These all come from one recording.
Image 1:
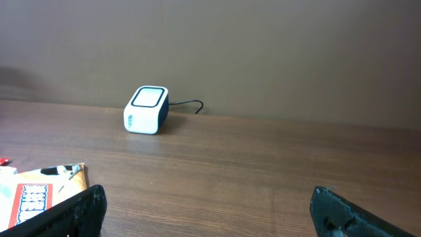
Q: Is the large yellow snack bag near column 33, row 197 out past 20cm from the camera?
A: Yes.
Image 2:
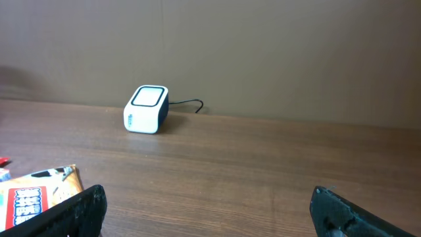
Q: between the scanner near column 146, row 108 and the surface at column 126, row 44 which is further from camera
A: surface at column 126, row 44
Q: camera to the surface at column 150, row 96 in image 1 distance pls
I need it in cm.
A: 55.2
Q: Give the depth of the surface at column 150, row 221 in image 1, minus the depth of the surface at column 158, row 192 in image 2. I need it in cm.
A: -5.0
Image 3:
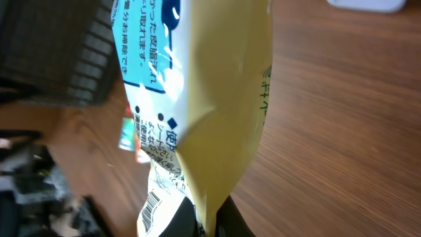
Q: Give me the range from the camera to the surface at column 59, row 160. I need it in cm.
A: 73.9
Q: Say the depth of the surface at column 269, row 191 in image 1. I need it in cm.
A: 35.8
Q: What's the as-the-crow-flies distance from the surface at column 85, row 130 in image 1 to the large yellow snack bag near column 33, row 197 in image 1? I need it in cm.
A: 27.5
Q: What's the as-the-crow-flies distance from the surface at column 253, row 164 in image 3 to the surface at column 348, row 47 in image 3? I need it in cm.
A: 21.1
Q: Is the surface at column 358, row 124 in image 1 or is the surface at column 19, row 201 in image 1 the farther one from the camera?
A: surface at column 358, row 124 in image 1
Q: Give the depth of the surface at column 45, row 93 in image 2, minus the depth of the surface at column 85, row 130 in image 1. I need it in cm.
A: 16.7
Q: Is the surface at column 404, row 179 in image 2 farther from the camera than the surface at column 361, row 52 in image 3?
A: Yes.
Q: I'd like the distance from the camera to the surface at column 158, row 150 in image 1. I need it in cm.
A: 46.3
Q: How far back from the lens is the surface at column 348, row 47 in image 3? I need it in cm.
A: 28.5
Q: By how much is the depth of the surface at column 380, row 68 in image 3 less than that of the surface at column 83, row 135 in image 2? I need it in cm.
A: 25.1
